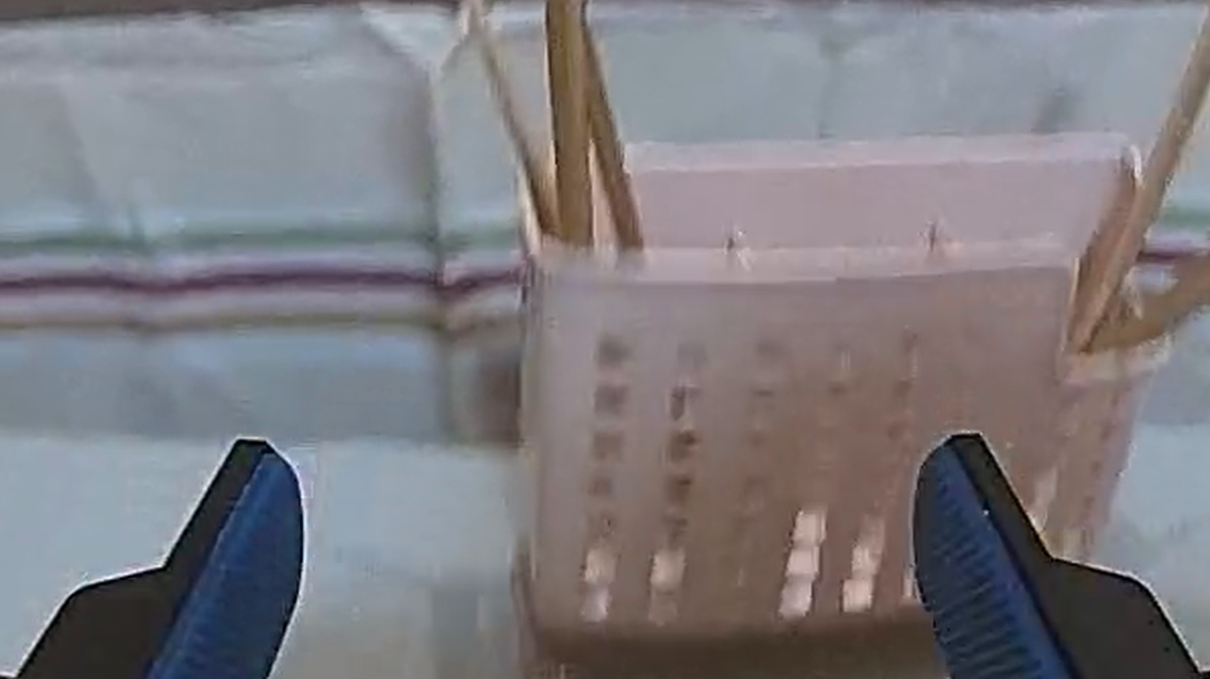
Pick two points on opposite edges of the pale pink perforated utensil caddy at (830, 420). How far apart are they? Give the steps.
Actual size ~ 14.3 cm
Edge pixels: (824, 144), (836, 626)
Apparent size = sqrt((836 - 824)**2 + (626 - 144)**2) = 482 px
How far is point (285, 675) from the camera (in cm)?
34.4
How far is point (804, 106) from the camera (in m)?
0.513
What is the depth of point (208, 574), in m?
0.094
